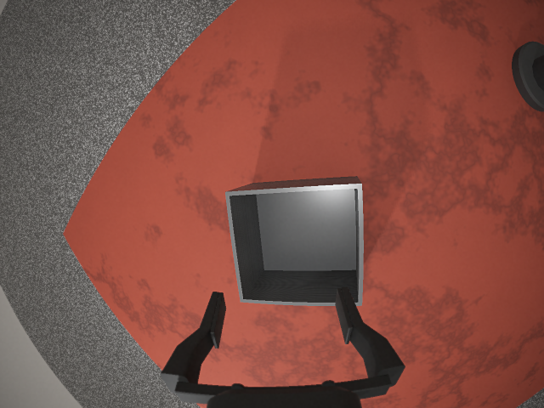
Question: So is the bin at 297,240 further from the camera than 20 inches, would you say? Reply YES or NO.
Answer: NO.

Question: Please tell me whether the spot at pixel 464,218 or the spot at pixel 114,154 is farther from the camera. Reply in plain English.
Answer: That's the spot at pixel 114,154.

Question: Estimate the camera's range to the spot at pixel 122,367. Measure in inches. Reply in plain English.
Answer: It's about 67.6 inches away.

